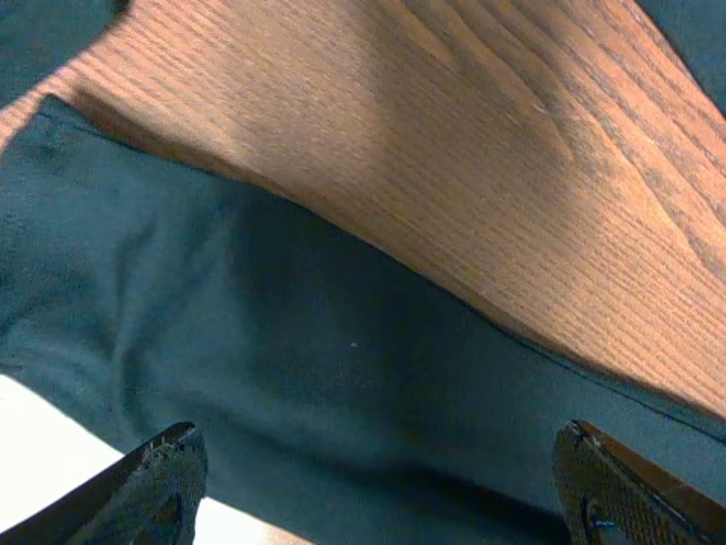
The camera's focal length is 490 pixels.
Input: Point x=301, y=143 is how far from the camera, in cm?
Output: 18.1
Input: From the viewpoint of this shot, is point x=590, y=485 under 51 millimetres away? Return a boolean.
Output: False
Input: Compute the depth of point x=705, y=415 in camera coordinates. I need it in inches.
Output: 8.5
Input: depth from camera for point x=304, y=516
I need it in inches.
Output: 7.3
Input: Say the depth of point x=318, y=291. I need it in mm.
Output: 182
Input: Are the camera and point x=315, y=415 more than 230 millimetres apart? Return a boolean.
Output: False
